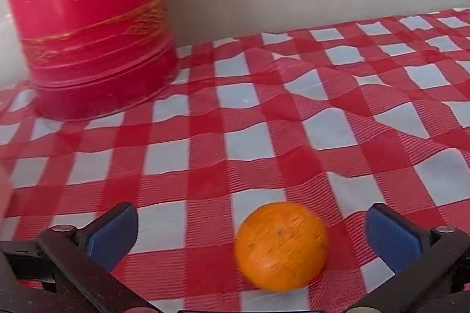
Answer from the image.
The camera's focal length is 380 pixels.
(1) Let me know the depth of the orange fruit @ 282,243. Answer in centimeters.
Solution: around 14.0 centimeters
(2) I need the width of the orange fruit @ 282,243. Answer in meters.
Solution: around 0.038 meters
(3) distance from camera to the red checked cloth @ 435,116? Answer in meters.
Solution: around 0.241 meters
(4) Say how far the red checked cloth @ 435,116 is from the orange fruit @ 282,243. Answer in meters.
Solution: around 0.160 meters
